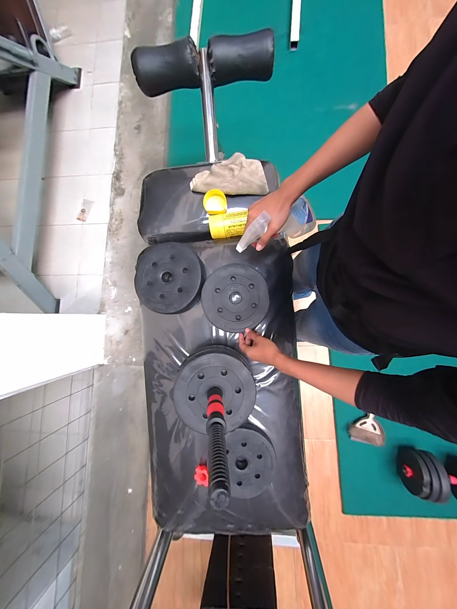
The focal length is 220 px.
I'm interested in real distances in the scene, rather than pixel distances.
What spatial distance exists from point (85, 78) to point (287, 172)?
1.787m

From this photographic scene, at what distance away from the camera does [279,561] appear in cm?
112.5

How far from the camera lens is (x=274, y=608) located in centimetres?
60.1

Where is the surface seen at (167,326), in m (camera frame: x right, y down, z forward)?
(-0.178, 0.064, 0.639)

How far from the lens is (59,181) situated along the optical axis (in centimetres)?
171.4

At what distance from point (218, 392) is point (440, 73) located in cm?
53.2

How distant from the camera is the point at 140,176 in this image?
129.4 cm

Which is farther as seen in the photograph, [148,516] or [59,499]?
[59,499]

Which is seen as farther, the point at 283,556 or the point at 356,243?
the point at 283,556

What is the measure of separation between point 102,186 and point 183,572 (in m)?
2.456

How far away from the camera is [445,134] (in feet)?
0.508

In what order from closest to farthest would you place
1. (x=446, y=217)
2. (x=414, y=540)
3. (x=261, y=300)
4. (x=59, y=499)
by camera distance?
(x=446, y=217), (x=261, y=300), (x=414, y=540), (x=59, y=499)

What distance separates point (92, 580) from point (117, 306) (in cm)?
140.1

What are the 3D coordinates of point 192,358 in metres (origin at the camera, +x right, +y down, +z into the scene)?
(-0.082, 0.122, 0.500)

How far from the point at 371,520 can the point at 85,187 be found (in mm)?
2758

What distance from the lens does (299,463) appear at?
61.8 centimetres

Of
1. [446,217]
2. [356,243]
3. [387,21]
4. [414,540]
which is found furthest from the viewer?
[387,21]

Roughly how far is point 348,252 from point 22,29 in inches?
94.65

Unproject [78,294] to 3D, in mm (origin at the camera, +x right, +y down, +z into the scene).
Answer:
(-1123, -79, 1664)

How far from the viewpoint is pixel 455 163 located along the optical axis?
153mm

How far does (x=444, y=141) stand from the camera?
15.6 cm

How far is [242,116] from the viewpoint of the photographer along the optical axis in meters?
1.245

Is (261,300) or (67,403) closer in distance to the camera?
(261,300)
